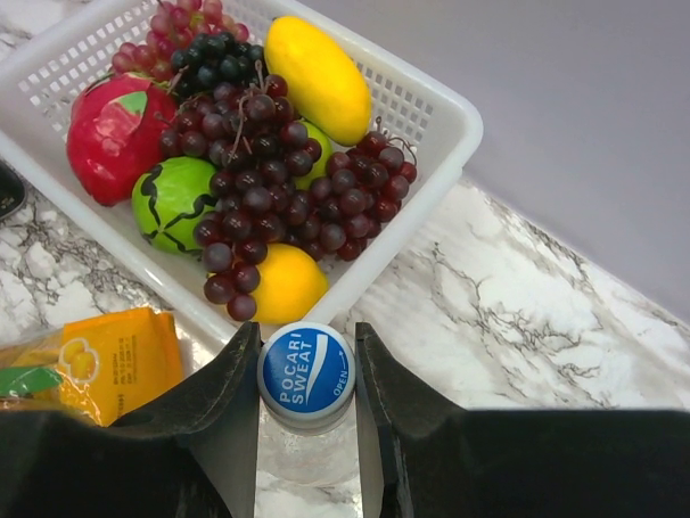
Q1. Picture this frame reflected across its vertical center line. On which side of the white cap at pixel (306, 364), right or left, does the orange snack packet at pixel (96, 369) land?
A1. Right.

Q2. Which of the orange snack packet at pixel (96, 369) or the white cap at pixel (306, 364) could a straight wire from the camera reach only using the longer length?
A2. The orange snack packet.

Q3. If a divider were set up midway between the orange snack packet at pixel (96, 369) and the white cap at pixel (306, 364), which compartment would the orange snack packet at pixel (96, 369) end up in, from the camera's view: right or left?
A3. Left.

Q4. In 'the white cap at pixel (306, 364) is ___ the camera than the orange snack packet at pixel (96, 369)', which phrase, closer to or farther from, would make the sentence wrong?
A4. Farther from.

